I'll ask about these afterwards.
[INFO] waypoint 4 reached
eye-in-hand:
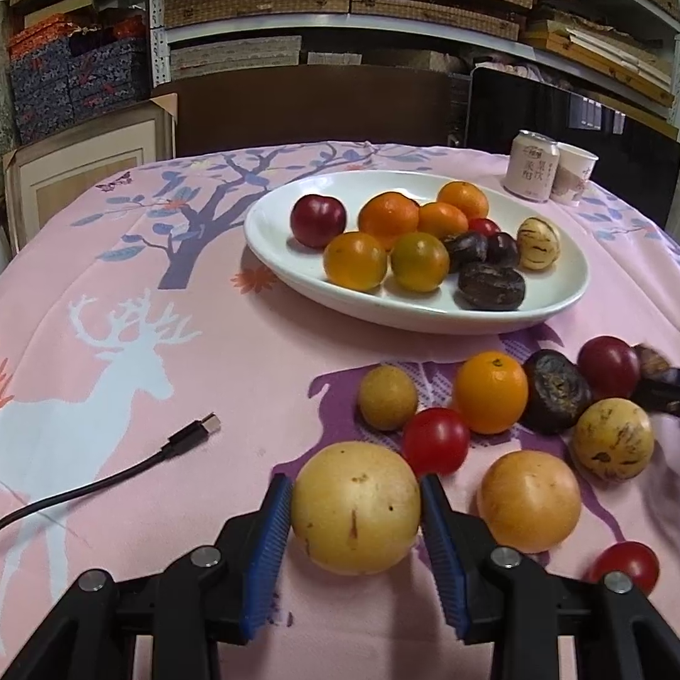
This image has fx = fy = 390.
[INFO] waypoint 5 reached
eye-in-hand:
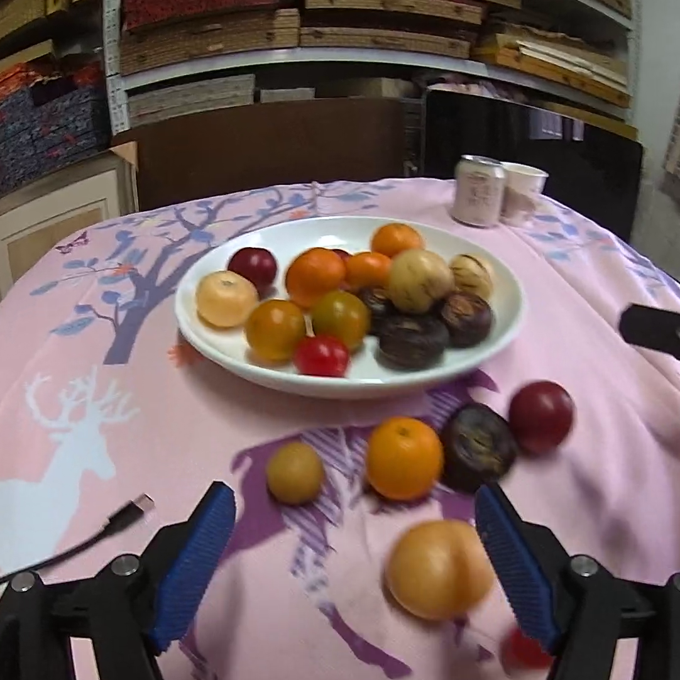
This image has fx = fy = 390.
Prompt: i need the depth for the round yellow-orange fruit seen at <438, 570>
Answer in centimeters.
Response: 12.8 cm

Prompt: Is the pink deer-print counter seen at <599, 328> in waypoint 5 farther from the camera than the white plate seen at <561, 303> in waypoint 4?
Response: yes

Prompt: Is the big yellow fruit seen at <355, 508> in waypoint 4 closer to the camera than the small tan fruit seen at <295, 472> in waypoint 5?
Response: yes

